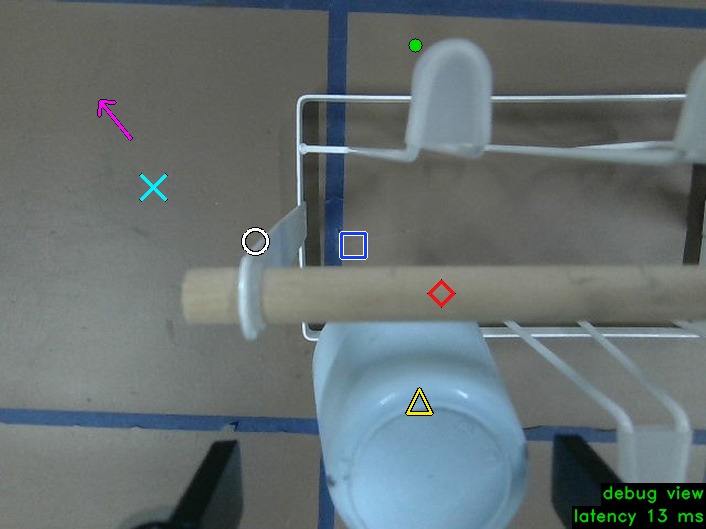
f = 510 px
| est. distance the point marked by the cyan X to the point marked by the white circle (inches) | 2.5 |
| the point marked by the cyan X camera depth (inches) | 11.1 |
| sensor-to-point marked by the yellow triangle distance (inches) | 5.4 |
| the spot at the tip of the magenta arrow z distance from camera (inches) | 10.8 |
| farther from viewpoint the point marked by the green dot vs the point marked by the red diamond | point marked by the green dot |
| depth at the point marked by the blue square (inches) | 11.4 |
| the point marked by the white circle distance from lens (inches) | 11.4 |
